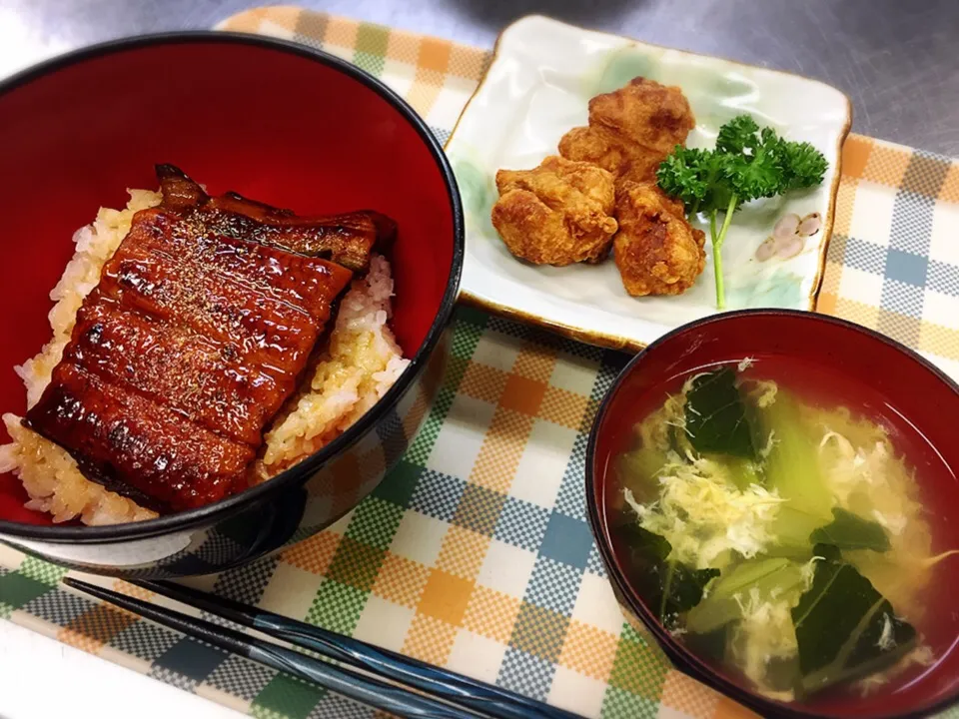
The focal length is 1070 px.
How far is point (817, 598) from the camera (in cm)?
30.7
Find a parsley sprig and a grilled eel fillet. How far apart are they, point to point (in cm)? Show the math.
Parsley sprig: pixel (736, 177), depth ≈ 40.9 cm
Grilled eel fillet: pixel (198, 340), depth ≈ 33.1 cm
Gap across the image ≈ 19.6 cm
Depth gap = 40.9 - 33.1 = 7.8 cm
Distance = √(gap across the image² + depth gap²) = √(19.6² + 7.8²) = 21.1 cm
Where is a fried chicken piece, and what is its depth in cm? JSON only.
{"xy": [631, 130], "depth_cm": 43.3}
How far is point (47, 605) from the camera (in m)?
0.342
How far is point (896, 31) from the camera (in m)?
0.566
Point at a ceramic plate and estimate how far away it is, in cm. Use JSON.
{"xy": [557, 103], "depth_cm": 46.1}
